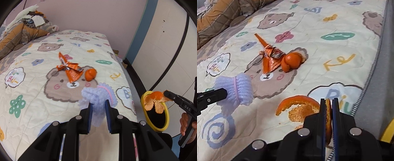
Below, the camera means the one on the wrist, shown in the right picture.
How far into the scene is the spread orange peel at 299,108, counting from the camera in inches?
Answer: About 5.3 inches.
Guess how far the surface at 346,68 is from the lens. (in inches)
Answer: About 12.7 inches.
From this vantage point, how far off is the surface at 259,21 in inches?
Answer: About 33.8 inches.
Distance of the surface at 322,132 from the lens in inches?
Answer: About 3.3 inches.
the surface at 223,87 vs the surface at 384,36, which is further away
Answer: The surface at 384,36.
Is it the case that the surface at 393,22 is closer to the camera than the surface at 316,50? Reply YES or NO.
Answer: NO.
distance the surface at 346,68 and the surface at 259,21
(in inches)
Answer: About 28.7 inches.
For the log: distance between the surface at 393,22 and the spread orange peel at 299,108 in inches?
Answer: About 25.1 inches.
